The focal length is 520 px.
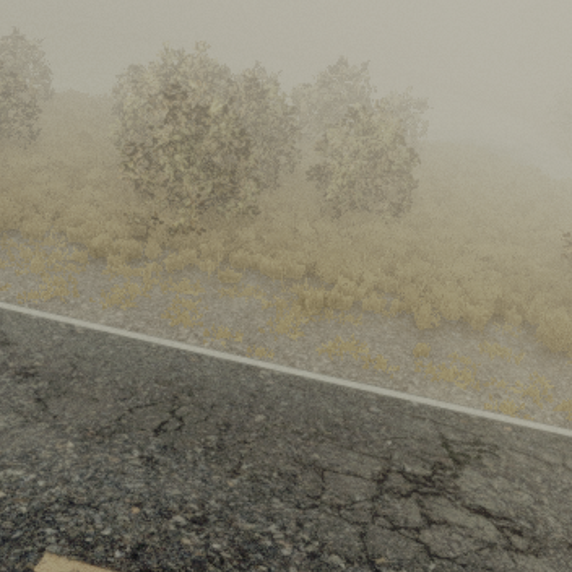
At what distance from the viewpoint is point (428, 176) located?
19.0 m

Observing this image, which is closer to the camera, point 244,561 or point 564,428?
point 244,561

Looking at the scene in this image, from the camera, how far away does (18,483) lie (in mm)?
5336

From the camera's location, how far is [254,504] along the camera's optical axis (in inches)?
207

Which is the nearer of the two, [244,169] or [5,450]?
[5,450]

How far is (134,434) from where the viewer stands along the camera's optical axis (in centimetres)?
606

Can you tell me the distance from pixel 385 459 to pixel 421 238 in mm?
8239

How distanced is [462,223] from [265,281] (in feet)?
21.6

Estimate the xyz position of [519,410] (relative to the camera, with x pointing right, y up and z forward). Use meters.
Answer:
(3.46, -1.84, 7.34)

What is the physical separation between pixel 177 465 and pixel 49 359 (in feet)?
8.86

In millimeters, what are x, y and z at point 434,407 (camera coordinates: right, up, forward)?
(2091, -1695, 7047)

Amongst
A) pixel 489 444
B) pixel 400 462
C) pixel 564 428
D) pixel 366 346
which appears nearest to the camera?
pixel 400 462

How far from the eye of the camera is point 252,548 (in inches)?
190

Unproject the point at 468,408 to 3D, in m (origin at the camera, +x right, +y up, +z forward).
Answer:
(2.60, -1.74, 7.09)

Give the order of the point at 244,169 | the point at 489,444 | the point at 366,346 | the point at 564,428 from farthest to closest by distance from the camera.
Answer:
the point at 244,169 → the point at 366,346 → the point at 564,428 → the point at 489,444

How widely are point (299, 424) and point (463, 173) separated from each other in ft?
54.5

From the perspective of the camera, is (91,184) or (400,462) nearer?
(400,462)

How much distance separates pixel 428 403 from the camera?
711cm

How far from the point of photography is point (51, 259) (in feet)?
34.1

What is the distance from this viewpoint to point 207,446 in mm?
5977

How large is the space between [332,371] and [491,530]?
3.28m

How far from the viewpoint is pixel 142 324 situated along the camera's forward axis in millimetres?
8613
